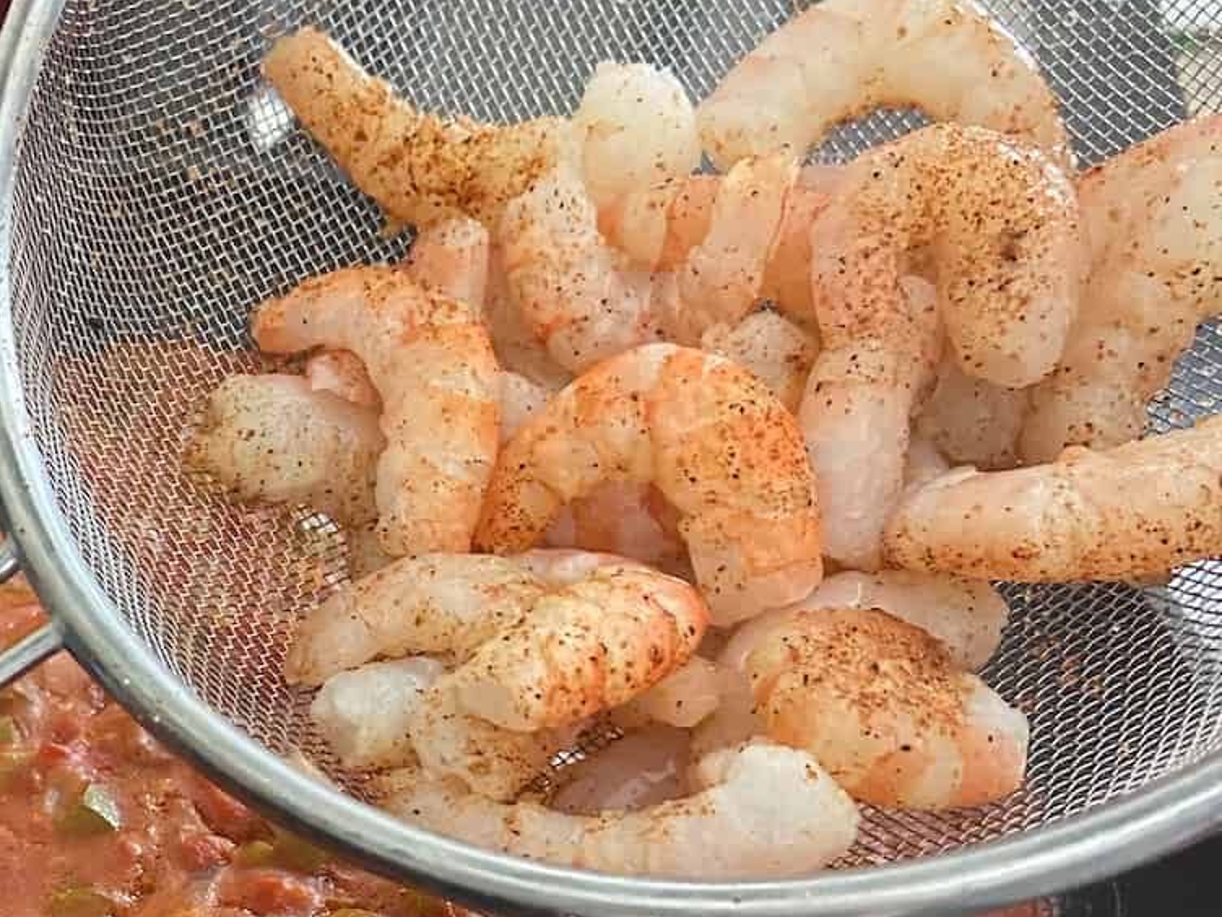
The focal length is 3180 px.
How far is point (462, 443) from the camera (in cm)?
52.8
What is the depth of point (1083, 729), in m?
0.553
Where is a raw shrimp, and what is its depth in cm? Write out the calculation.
Location: (667, 836)
Opposite edges: (392, 810), (855, 818)
Span in pixels = sqrt((855 - 392)^2 + (818 - 810)^2) = 463 px
Actual span: about 7.0 cm
Distance = focal length * actual span / span in pixels = 3180 * 7.0 / 463 = 48.1 cm
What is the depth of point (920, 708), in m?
0.490
